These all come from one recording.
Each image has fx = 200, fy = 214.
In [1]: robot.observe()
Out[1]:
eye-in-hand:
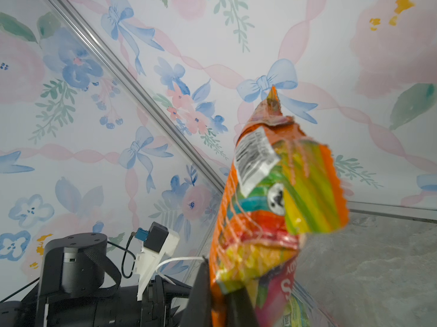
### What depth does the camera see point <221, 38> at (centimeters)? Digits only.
40.1

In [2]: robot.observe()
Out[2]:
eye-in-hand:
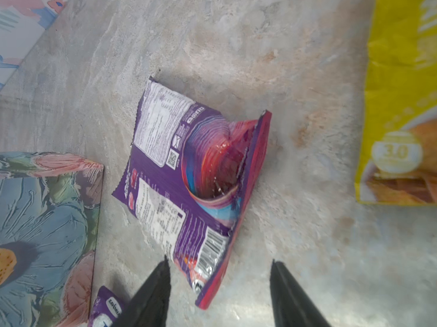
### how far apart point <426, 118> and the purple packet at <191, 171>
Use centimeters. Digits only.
12.7

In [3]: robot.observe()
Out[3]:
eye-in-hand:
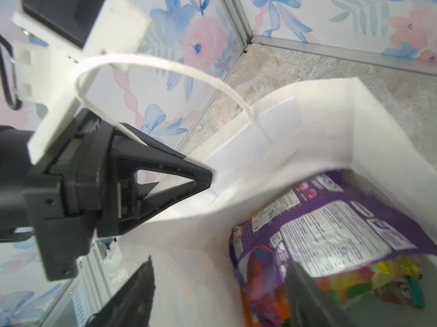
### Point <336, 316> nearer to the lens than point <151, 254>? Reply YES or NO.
YES

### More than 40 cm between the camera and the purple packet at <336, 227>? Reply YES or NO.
NO

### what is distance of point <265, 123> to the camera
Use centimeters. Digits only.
14.9

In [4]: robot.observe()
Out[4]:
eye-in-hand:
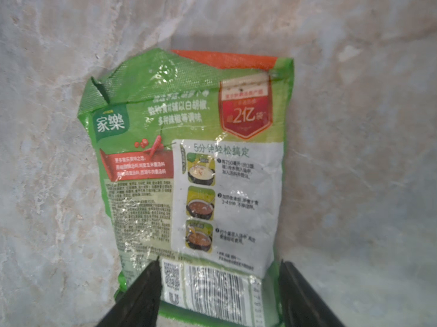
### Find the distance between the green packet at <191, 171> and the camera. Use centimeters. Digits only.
9.9

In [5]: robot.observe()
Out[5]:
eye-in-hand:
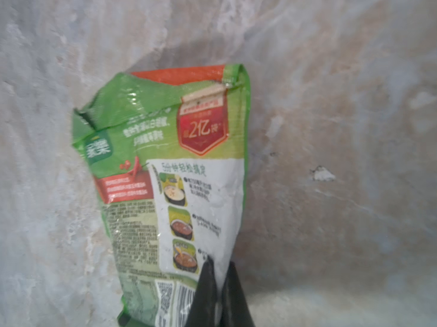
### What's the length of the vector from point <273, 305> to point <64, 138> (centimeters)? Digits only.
17.2

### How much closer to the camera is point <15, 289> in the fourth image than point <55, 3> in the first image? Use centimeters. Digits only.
30.4

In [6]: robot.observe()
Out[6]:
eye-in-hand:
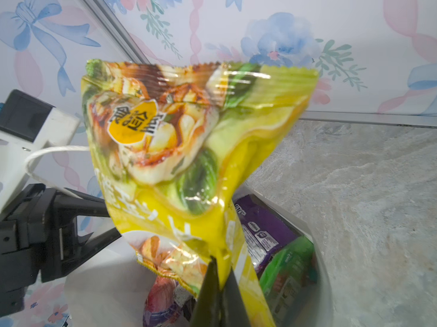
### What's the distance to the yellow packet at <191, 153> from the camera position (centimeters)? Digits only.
7.3

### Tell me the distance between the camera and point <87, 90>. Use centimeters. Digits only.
10.9

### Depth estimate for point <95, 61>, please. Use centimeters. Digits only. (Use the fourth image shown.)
11.9

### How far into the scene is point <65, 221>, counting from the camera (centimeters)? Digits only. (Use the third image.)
9.8

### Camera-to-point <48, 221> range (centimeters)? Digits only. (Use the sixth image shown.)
16.1

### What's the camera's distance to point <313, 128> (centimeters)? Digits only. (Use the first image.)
44.6

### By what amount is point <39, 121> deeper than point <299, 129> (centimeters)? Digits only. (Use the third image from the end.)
5.0

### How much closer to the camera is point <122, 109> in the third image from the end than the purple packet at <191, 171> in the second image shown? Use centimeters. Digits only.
3.2

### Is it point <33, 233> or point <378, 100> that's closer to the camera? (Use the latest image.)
point <33, 233>

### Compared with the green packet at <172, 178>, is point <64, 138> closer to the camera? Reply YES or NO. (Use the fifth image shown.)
NO

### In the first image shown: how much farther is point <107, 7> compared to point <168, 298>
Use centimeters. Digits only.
18.7

